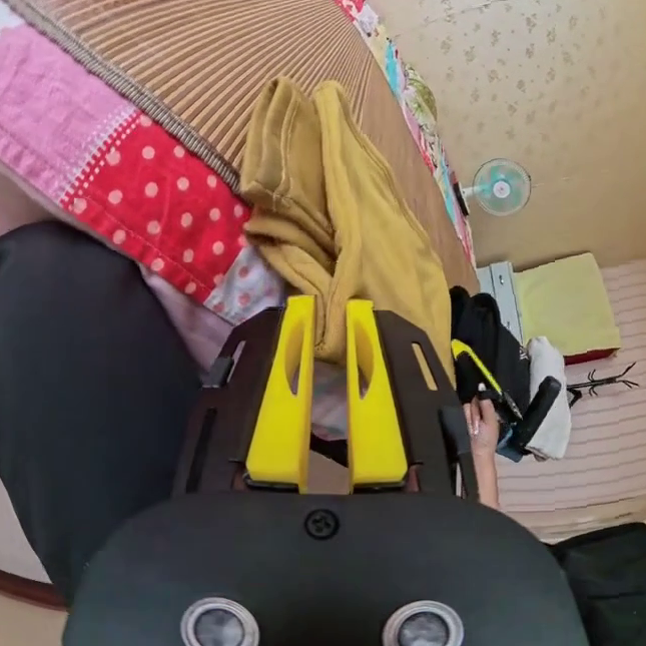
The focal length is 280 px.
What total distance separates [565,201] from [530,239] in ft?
1.845

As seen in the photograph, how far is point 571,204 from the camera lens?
179.9cm

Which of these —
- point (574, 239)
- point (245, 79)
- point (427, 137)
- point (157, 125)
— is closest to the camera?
point (157, 125)

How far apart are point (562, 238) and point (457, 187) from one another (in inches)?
61.10

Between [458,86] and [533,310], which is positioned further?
[533,310]

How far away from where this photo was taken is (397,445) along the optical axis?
2.73 inches

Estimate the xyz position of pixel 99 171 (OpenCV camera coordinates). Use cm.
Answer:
(-14.7, -9.4, 13.3)

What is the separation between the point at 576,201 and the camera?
5.754ft

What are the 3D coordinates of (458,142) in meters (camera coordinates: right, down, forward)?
(0.982, -1.308, 1.650)

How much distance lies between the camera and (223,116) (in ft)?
0.638

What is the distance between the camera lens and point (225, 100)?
19.9 cm

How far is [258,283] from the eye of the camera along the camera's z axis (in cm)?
25.2

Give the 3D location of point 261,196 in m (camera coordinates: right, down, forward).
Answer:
(-0.048, -0.097, 0.202)

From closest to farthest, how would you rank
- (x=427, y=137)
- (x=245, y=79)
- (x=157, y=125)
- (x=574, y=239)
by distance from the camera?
(x=157, y=125) → (x=245, y=79) → (x=427, y=137) → (x=574, y=239)

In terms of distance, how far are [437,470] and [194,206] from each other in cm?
21.5

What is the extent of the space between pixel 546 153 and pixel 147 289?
2.592m

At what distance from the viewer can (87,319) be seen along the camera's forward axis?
0.142 metres

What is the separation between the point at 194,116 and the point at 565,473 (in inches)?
135.44

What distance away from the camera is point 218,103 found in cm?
19.2

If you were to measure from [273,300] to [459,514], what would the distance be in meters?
0.238

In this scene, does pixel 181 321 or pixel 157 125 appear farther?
pixel 181 321

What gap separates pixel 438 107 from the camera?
1452 mm

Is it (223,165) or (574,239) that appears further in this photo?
(574,239)
